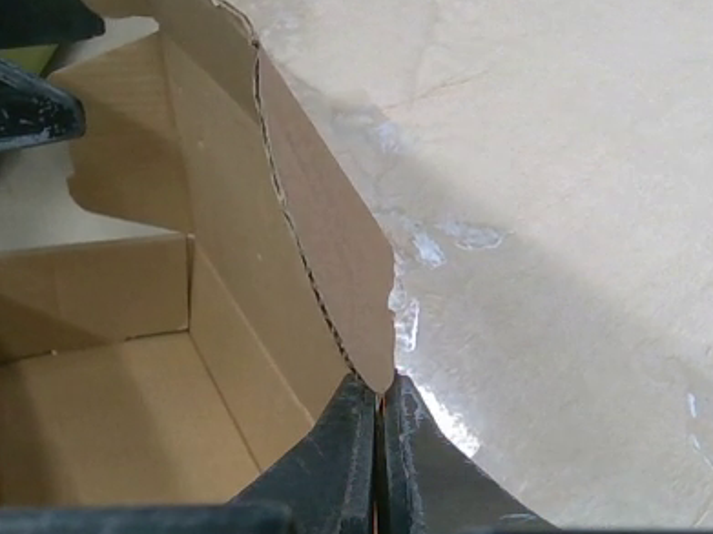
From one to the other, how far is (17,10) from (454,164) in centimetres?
19.6

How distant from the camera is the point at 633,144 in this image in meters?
0.325

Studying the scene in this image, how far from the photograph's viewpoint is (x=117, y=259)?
303 mm

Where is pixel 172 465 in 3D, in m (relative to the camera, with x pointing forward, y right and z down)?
(0.270, -0.069, 0.075)

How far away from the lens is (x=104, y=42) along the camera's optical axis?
1.540ft

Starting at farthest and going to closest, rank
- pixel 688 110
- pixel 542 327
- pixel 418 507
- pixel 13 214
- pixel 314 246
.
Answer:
pixel 13 214 → pixel 688 110 → pixel 542 327 → pixel 314 246 → pixel 418 507

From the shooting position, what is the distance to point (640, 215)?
0.306 meters

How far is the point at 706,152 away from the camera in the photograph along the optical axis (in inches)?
12.32

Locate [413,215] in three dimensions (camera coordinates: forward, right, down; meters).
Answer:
(0.339, 0.027, -0.024)

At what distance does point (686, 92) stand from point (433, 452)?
0.295 meters

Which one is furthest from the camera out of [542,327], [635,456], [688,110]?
[688,110]

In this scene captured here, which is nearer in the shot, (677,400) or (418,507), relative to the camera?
(418,507)

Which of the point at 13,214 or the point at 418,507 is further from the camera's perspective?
the point at 13,214

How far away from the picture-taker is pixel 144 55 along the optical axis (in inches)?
10.12

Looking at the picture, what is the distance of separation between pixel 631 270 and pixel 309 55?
22.0cm

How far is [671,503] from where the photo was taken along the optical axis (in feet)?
0.806

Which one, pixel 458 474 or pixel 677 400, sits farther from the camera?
pixel 677 400

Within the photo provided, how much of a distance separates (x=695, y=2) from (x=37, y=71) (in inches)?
14.75

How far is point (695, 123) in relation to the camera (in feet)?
1.055

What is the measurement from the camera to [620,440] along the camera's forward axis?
26.2 centimetres

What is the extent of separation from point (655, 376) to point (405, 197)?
0.140 metres

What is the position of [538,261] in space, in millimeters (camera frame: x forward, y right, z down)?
(308, 79, -2)

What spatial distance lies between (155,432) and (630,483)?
7.15 inches
